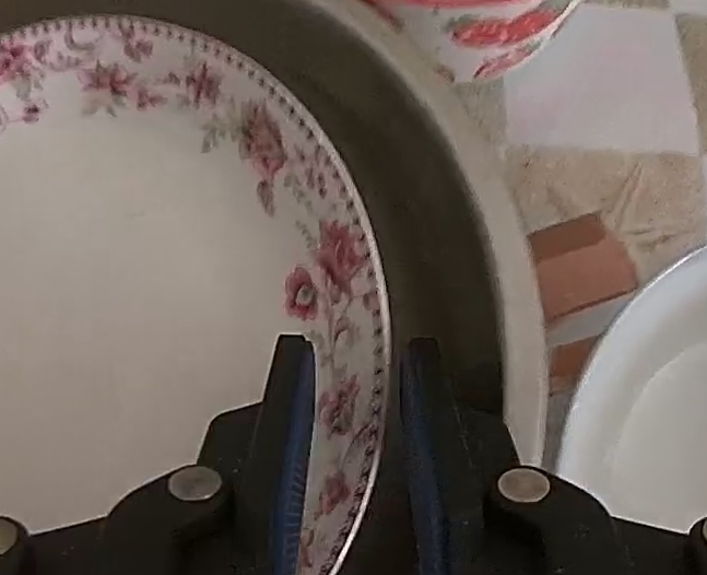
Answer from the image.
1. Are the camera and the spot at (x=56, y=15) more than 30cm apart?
No
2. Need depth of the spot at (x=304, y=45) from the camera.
The camera depth at the spot at (x=304, y=45) is 15.2cm.
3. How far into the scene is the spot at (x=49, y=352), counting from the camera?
The spot at (x=49, y=352) has a depth from the camera of 16.5cm.
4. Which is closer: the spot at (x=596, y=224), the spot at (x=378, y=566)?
Of the spot at (x=596, y=224) and the spot at (x=378, y=566), the shallower in depth is the spot at (x=378, y=566).
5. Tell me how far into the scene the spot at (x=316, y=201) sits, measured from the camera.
As far as I can tell, the spot at (x=316, y=201) is 14.6cm from the camera.
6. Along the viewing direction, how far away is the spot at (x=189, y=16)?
The spot at (x=189, y=16) is at a depth of 16.0cm.
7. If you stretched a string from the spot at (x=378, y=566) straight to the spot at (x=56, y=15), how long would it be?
The spot at (x=56, y=15) lies at a distance from the spot at (x=378, y=566) of about 16.3cm.
